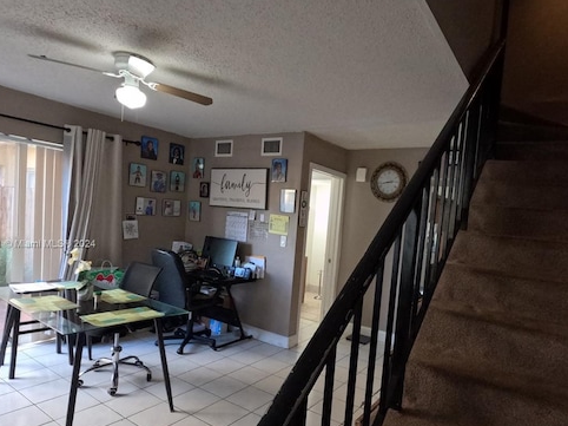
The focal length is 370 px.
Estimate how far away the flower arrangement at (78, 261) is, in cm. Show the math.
Edges: (71, 250), (86, 273)
True size ≈ 20.3 cm
Size in the image = sqrt((86 - 71)^2 + (273 - 250)^2) = 27 px
Distance = focal length * true size / size in the image = 370 * 20.3 / 27 = 278.2 cm
